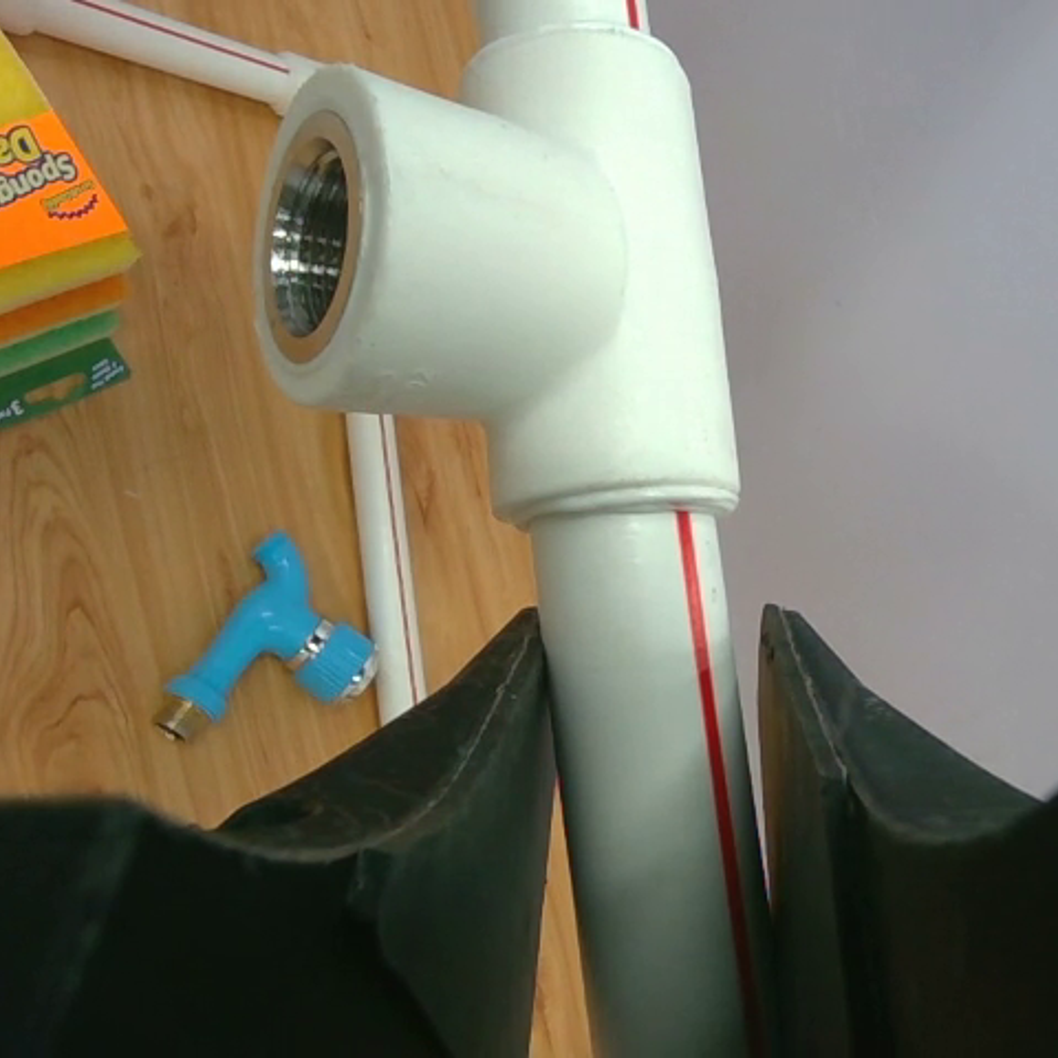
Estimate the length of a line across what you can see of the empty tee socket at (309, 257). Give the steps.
Actual size ~ 2.0 cm
Edge pixels: (309, 157), (309, 333)
Size in the image = 333 - 157 = 176 px
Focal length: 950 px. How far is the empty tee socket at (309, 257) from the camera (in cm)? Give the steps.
Distance = focal length * actual size / size in the image = 950 * 2.0 / 176 = 10.8 cm
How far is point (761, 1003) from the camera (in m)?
0.111
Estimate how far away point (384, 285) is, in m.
0.094
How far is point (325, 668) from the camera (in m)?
0.464
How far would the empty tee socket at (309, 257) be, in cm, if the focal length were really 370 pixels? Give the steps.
Distance = focal length * actual size / size in the image = 370 * 2.0 / 176 = 4.2 cm
